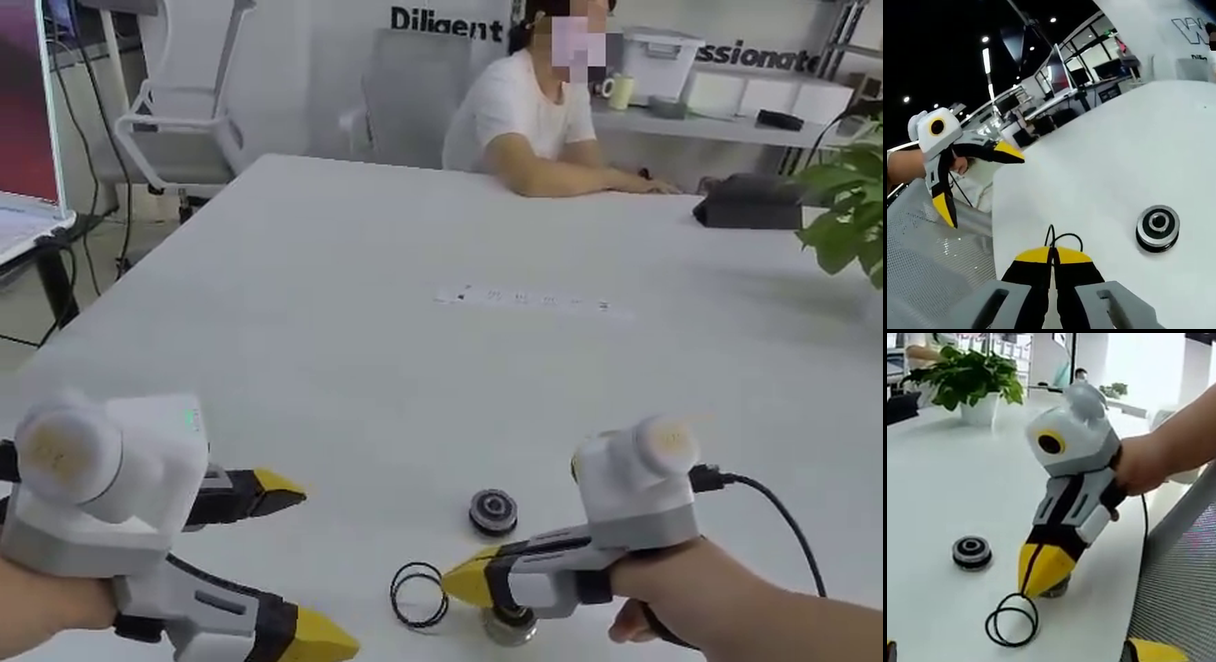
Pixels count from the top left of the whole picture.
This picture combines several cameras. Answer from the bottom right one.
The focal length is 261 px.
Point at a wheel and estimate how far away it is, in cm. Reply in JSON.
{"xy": [972, 552], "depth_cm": 27.5}
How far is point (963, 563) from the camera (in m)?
0.268
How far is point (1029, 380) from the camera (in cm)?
490.9
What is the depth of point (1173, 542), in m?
0.311
